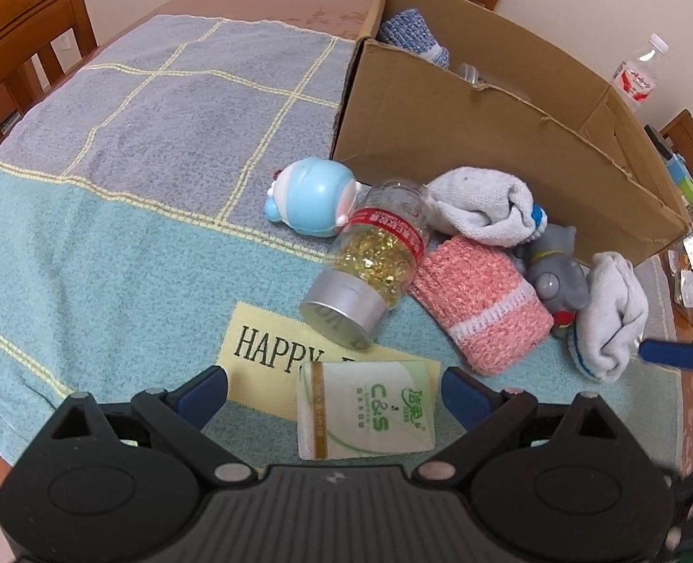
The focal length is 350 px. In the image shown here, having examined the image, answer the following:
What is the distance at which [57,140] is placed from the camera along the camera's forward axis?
0.648ft

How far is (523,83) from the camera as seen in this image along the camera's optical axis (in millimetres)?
313

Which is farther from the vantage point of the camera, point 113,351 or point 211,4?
point 211,4

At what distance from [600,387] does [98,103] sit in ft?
1.602

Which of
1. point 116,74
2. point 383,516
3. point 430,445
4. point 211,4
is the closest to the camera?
point 383,516

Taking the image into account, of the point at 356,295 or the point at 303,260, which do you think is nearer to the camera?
the point at 356,295

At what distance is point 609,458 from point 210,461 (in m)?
0.083

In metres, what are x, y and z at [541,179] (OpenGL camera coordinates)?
(0.122, 0.064, -0.185)

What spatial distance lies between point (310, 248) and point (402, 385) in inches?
3.77

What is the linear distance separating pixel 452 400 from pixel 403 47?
310 mm

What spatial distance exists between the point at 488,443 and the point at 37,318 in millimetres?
229

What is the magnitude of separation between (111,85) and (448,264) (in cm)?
33.8

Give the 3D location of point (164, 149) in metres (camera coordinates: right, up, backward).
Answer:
(-0.130, 0.096, -0.213)

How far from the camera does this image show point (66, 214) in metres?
0.174

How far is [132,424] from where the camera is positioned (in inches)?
3.14

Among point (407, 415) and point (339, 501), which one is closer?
point (339, 501)

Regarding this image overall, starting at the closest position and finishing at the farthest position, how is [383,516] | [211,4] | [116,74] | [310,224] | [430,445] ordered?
[383,516] → [430,445] → [310,224] → [116,74] → [211,4]

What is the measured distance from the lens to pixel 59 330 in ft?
0.475

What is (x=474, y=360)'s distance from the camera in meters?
0.171

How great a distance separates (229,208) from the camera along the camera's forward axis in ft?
0.670

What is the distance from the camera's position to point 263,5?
36.7 cm

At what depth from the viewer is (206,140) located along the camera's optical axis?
225 millimetres

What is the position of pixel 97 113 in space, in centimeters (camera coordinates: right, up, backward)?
(-21.6, 14.9, -21.8)
